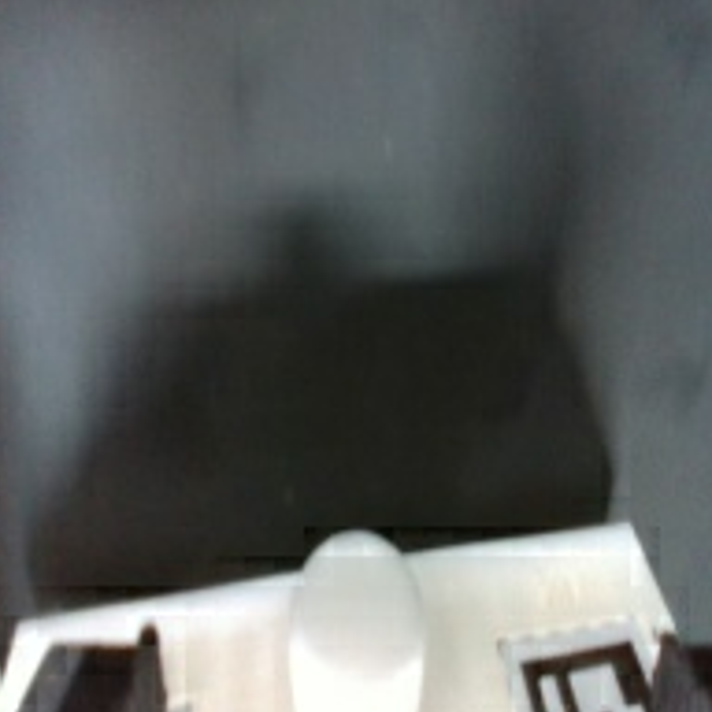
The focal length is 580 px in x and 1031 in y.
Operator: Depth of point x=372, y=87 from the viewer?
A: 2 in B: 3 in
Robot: B
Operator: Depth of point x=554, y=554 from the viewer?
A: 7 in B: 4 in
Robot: B
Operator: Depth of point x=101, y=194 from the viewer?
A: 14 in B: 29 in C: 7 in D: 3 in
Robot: D
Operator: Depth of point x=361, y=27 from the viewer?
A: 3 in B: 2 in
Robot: A
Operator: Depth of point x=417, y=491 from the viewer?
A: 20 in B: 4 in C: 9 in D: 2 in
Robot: B
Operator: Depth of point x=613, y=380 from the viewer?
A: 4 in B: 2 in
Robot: A
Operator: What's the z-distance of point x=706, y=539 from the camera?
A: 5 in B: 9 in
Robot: A
